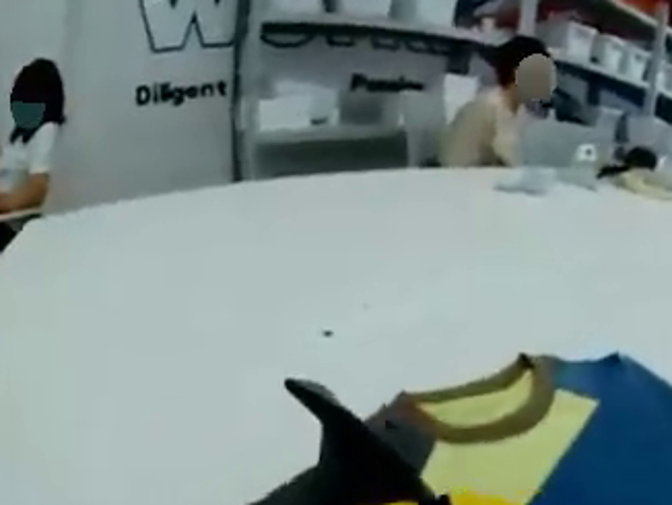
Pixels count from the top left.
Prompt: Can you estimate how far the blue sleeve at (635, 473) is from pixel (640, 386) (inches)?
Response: 4.0

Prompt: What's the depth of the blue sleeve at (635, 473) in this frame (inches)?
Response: 8.3

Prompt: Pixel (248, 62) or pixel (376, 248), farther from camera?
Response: pixel (248, 62)

